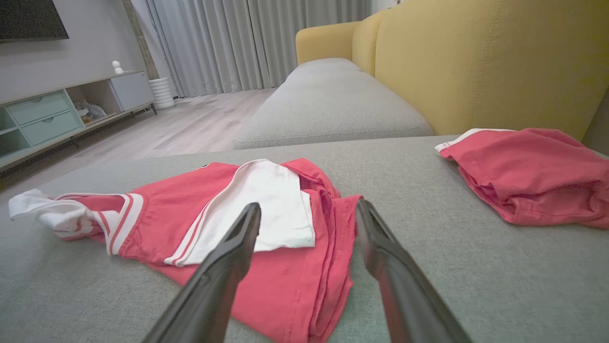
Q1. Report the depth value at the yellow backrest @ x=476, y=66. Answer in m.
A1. 0.50

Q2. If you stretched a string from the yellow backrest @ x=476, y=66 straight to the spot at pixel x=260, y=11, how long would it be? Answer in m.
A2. 3.59

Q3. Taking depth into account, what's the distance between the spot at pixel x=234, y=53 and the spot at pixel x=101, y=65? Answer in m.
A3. 1.68

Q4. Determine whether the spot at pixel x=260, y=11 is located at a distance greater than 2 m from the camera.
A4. yes

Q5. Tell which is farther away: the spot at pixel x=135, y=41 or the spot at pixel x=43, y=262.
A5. spot at pixel x=135, y=41

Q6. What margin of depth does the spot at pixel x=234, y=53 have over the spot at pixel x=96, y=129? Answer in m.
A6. 0.93

